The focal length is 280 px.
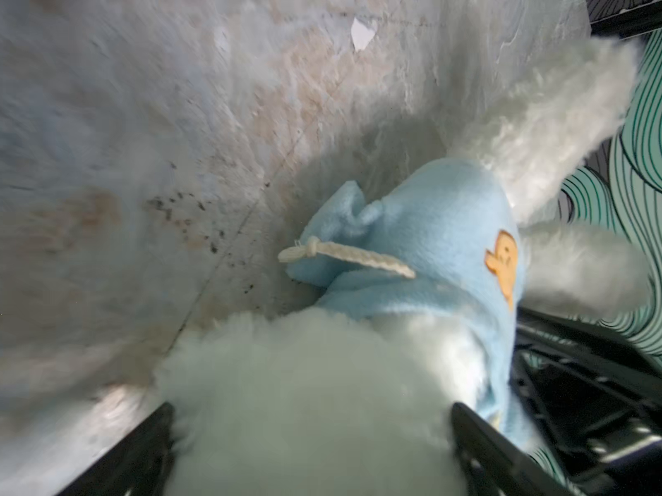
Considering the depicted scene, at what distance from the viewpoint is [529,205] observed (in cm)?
16.6

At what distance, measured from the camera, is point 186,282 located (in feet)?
0.373

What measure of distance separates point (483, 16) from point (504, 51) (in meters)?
0.057

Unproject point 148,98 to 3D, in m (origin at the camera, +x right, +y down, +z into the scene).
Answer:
(-0.066, -0.050, 0.098)

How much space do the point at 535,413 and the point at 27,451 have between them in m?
0.235

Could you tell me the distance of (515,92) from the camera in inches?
6.41

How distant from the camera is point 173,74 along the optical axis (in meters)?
0.103

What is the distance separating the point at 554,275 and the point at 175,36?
0.750 feet

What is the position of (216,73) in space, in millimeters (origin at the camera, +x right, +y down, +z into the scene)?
(-47, -67, 113)

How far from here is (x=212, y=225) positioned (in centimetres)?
11.8

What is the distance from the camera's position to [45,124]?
0.081m

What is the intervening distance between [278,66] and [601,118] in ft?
0.570

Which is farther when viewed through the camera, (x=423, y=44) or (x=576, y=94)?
(x=423, y=44)

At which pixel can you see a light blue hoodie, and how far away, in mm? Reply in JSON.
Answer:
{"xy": [439, 223], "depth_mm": 122}

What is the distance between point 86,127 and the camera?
87mm

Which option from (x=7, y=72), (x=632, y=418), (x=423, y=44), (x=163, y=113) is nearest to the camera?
(x=7, y=72)

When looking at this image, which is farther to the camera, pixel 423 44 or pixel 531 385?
pixel 423 44

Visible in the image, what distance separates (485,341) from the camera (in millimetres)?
111
